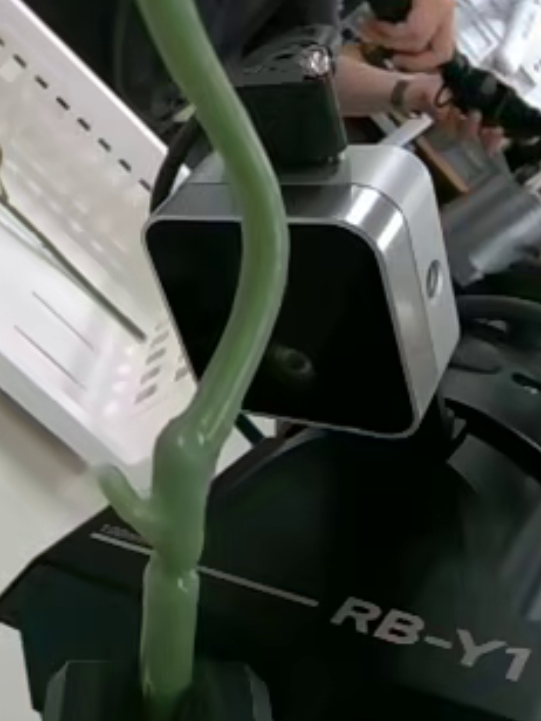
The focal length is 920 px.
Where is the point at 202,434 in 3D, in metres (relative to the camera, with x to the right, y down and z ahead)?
(-0.008, 0.008, 0.102)

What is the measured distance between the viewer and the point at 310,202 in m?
0.13

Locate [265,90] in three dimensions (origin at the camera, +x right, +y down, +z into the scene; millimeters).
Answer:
(-1, -39, 130)

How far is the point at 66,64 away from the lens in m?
0.72

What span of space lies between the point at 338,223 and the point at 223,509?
3.02 inches

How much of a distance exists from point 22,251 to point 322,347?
1.954ft

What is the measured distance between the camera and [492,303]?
0.23 meters

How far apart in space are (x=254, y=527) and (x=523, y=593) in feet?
0.15

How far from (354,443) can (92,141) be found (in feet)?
2.04

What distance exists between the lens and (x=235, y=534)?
0.17 metres

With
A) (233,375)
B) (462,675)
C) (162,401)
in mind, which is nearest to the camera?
(233,375)

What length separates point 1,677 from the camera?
0.49 m

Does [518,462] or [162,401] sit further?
[162,401]

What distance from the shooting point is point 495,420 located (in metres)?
0.19

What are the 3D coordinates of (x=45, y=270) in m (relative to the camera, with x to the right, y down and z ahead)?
(-0.178, -0.071, 0.712)

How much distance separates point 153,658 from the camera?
104 millimetres

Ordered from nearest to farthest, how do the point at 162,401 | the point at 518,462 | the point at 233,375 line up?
the point at 233,375
the point at 518,462
the point at 162,401

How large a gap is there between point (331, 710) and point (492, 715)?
0.02 m

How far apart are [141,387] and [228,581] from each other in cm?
55.6

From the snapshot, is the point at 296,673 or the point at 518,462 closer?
the point at 296,673

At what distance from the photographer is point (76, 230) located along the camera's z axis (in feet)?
2.57

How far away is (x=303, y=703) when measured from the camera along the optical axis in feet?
0.46
